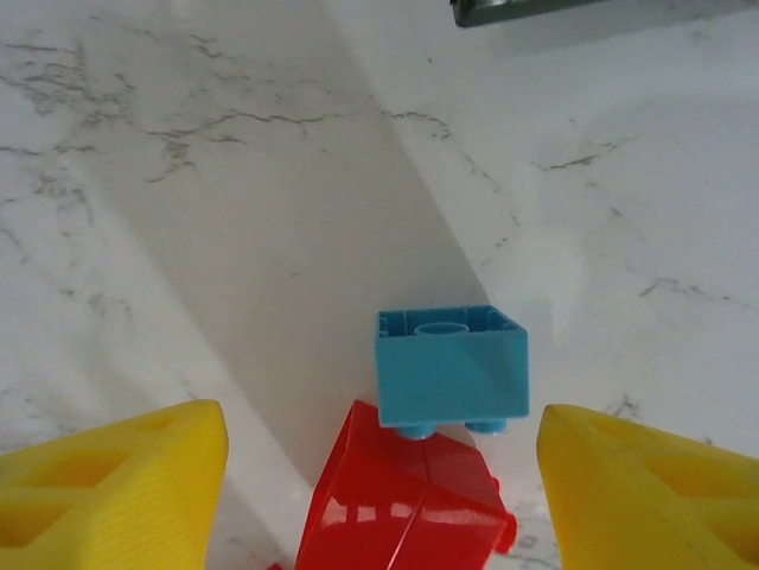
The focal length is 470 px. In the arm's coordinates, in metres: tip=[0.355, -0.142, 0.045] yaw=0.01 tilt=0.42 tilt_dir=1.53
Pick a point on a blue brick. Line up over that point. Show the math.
Blue brick: at (452, 368)
Where the gripper would land: (382, 424)
Offset right in the picture ≈ 0.014 m
Offset up in the picture ≈ 0.012 m
Picture right, in the arm's axes = (cos(yaw), sin(yaw)) = (cos(0.01), sin(0.01)) = (1.000, 0.010)
Picture up, in the arm's axes = (-sin(yaw), cos(yaw)) = (-0.010, 1.000)
Move = offset right × picture right + offset up × picture up = 0.014 × (1.000, 0.010) + 0.012 × (-0.010, 1.000) = (0.014, 0.012) m
New position = tip + move = (0.355, -0.142) + (0.014, 0.012) = (0.369, -0.130) m
Length of the move = √(0.014² + 0.012²) = 0.018 m
Already lined up (within 0.02 m)? 0.018 < 0.02, so yes
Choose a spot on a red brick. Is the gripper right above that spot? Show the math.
Red brick: at (404, 504)
Where the gripper would land: (382, 424)
Offset right in the picture ≈ 0.005 m
Offset up in the picture ≈ -0.018 m
Picture right, in the arm's axes = (cos(yaw), sin(yaw)) = (cos(0.01), sin(0.01)) = (1.000, 0.010)
Picture up, in the arm's axes = (-sin(yaw), cos(yaw)) = (-0.010, 1.000)
Move = offset right × picture right + offset up × picture up = 0.005 × (1.000, 0.010) + (-0.018) × (-0.010, 1.000) = (0.005, -0.018) m
New position = tip + move = (0.355, -0.142) + (0.005, -0.018) = (0.360, -0.160) m
Length of the move = √(0.005² + (-0.018)²) = 0.019 m
Lined up (within 0.02 m)? 0.019 < 0.02, so yes
